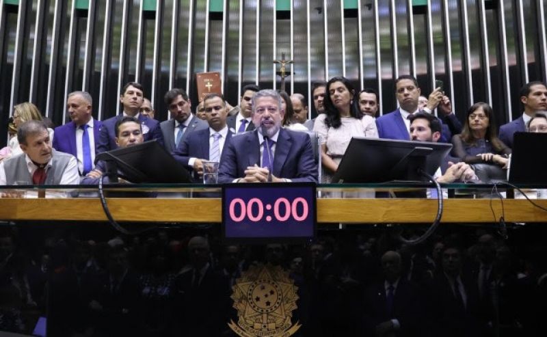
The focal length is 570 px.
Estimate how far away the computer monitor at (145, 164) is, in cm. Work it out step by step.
Opposite edges: (98, 156), (192, 182)
True span ≈ 34.8 cm
Span in pixels = √((192 - 98)² + (182 - 156)²) = 98 px
Depth = focal length · true span / span in pixels = 570 · 34.8 / 98 = 202.4 cm
